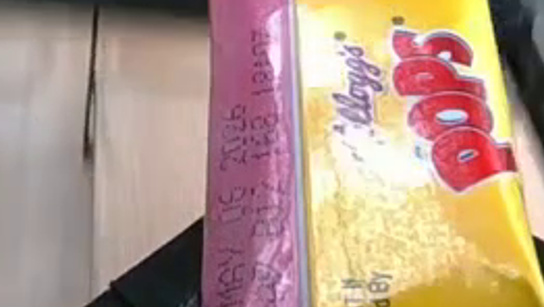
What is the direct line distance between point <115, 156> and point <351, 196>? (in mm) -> 178 millimeters
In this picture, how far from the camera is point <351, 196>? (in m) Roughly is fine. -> About 0.08 meters from the camera.
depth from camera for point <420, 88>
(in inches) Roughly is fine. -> About 3 inches from the camera.
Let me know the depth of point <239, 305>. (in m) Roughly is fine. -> The depth is 0.07 meters.
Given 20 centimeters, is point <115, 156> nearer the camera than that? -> no
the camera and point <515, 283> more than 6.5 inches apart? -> no
